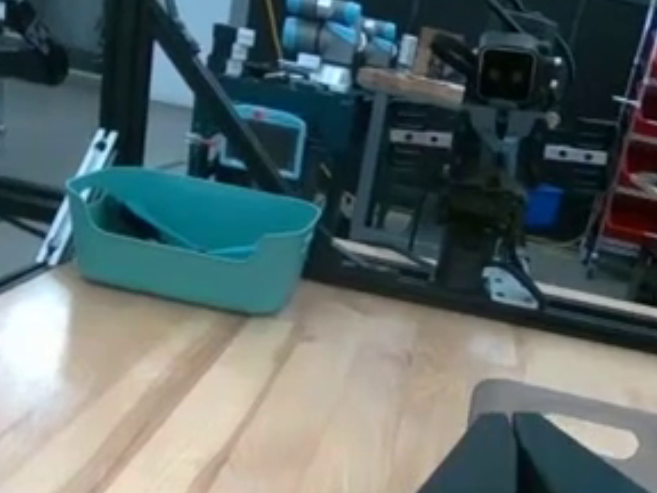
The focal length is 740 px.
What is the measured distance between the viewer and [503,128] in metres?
0.585

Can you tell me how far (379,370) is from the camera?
57.8 cm

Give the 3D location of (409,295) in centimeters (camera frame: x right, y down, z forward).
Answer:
(8.4, 5.0, 74.9)

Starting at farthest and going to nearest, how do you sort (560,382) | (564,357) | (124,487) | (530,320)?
(530,320) > (564,357) > (560,382) > (124,487)

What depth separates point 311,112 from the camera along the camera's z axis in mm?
2797

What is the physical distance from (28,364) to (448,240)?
1.342 ft

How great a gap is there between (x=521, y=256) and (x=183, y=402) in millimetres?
421

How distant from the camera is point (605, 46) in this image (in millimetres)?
4060

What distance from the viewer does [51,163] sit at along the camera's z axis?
150.57 inches

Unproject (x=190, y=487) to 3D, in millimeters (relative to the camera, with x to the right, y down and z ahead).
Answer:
(-72, 127, 396)

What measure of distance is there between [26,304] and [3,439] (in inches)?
7.76

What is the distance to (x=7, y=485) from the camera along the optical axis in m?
0.379

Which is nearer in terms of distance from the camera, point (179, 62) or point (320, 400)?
point (320, 400)

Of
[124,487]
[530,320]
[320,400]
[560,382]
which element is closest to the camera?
[124,487]

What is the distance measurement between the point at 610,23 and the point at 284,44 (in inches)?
81.20

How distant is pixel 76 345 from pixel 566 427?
0.341 meters

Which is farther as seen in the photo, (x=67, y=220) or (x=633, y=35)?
(x=633, y=35)

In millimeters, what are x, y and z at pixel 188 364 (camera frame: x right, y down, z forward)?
(-97, 84, 537)

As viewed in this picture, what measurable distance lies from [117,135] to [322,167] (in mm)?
2053

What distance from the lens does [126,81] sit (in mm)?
753

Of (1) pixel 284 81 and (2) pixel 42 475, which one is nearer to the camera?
(2) pixel 42 475

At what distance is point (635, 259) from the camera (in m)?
3.659

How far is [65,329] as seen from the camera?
0.562 metres
